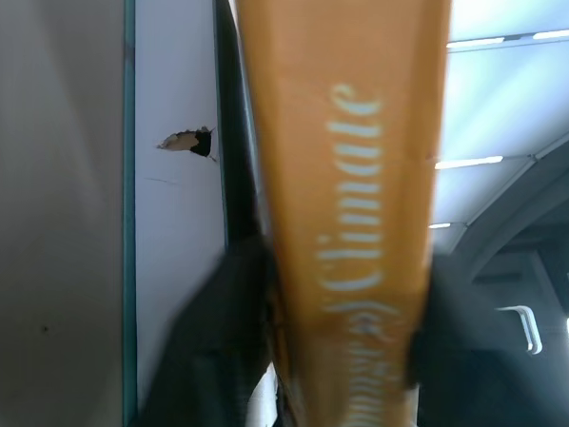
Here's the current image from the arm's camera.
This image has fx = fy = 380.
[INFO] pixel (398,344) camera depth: 0.069 metres
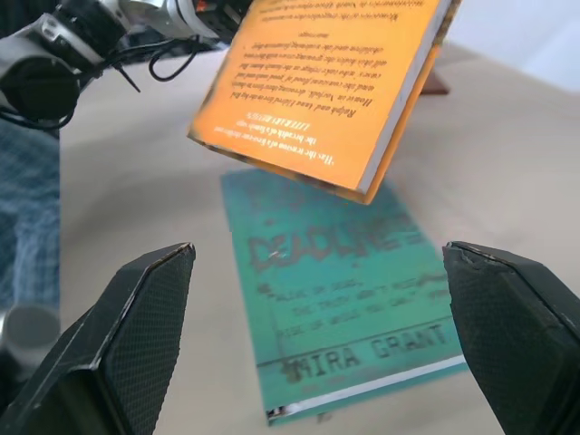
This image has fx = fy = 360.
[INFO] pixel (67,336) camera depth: 0.062 metres
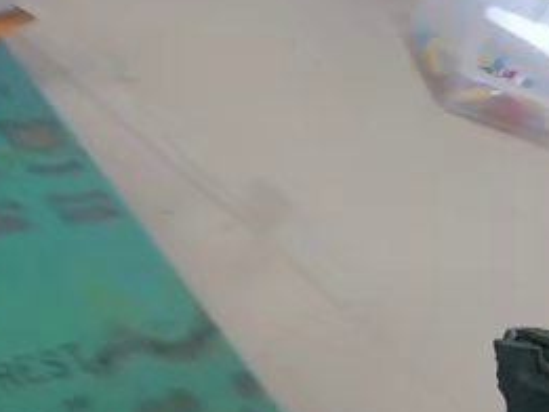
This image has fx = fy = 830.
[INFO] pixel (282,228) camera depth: 0.279 metres
